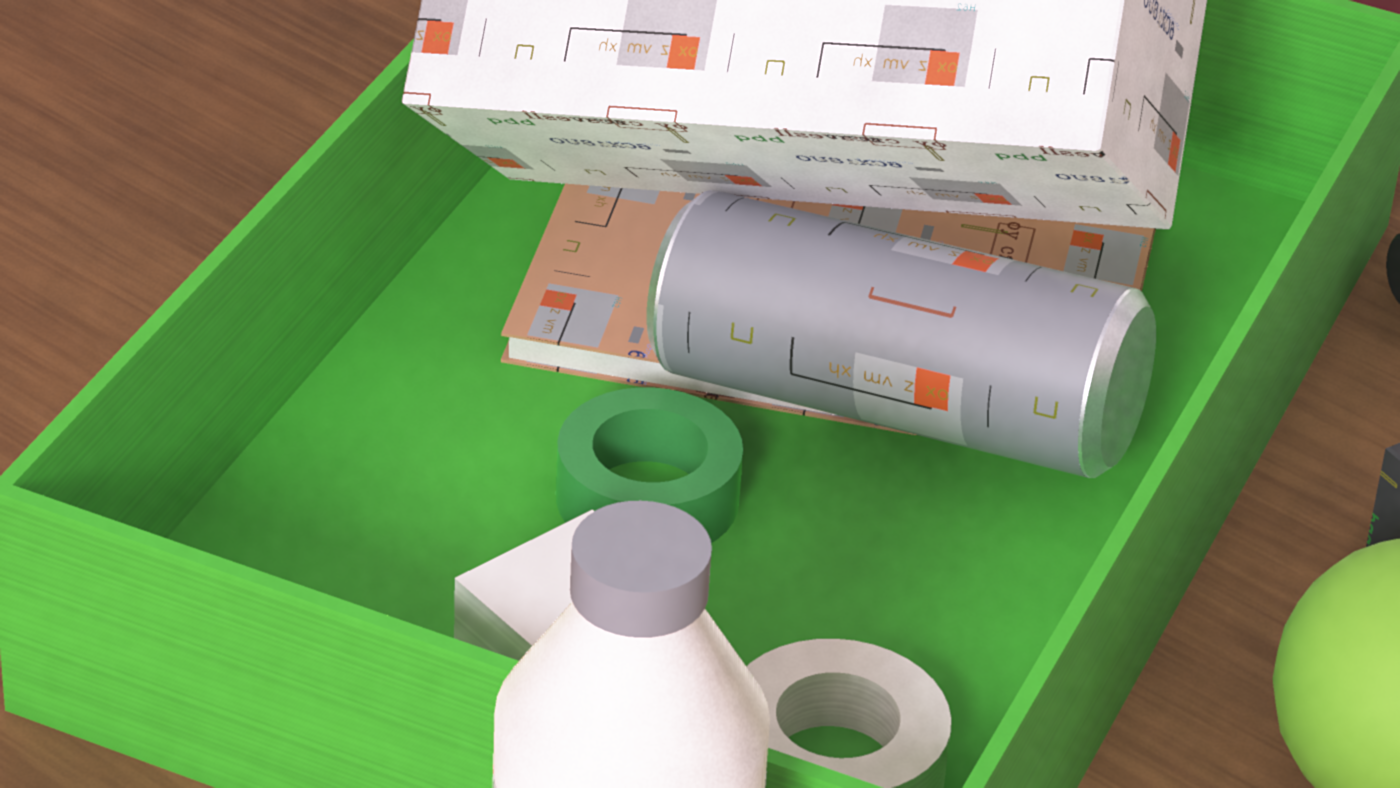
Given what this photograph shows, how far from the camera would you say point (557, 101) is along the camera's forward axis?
1.10 meters

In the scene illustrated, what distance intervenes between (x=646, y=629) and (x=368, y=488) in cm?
27.7

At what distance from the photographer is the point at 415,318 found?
1190 millimetres

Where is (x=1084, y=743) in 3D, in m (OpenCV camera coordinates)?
(0.099, 0.090, 1.044)

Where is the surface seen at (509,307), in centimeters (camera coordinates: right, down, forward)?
(-5.6, -2.5, 119.6)

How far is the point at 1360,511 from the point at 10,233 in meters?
0.41

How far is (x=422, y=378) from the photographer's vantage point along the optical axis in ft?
3.83

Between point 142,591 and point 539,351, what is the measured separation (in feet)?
0.65

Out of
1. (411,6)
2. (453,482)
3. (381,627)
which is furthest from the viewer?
(411,6)

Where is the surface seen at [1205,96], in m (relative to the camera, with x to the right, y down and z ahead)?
(0.156, -0.092, 1.251)

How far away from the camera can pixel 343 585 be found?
1.10 meters

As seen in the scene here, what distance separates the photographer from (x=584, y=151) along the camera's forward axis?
1131 mm

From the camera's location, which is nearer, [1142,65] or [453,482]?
[1142,65]

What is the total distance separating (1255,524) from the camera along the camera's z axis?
44.88 inches

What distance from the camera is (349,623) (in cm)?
98.2

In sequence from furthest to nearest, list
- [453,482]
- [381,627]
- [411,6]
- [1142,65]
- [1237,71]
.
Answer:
[411,6] → [1237,71] → [453,482] → [1142,65] → [381,627]

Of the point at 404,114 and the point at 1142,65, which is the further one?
the point at 404,114

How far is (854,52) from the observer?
1.07 metres

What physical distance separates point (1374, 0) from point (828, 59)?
1616mm

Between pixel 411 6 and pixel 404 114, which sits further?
pixel 411 6

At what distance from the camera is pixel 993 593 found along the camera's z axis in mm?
1107

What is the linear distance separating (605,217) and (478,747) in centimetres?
26.8

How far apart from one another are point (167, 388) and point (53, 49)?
0.817 feet
